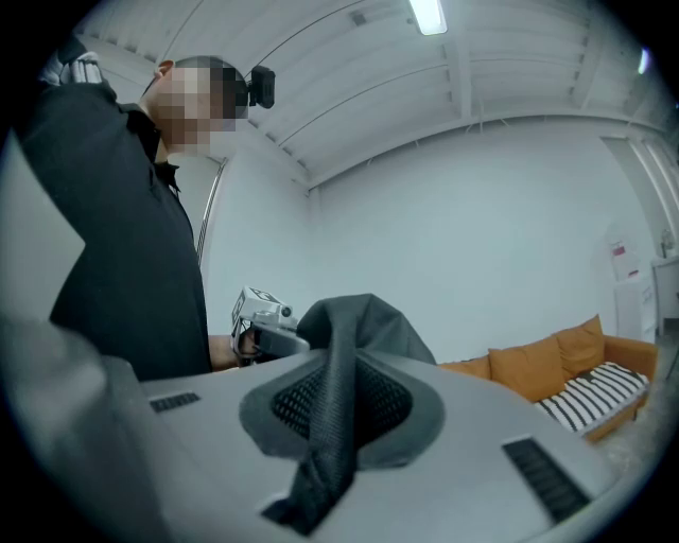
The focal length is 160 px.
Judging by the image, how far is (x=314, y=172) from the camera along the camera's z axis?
5.222 ft

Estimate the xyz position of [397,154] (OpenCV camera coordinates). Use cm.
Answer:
(54.3, -114.7, 133.3)

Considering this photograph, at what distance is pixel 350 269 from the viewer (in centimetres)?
139.4

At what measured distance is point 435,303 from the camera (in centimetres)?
104.3

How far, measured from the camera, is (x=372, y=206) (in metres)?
1.38

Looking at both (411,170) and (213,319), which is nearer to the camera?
(213,319)

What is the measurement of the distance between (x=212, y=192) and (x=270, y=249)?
0.63 meters

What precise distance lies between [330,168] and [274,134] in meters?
0.64

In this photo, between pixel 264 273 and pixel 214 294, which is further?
pixel 264 273

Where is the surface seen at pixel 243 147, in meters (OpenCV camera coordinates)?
(-0.805, -0.993, 0.986)

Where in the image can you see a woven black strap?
[334, 424]

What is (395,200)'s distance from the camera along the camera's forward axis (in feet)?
4.23

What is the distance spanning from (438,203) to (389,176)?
0.52 m

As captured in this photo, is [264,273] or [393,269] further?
[393,269]

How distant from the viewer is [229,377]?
0.200 ft

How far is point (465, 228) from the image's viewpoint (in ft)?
3.28

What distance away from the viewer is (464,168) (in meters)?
1.03

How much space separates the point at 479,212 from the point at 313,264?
1512 mm
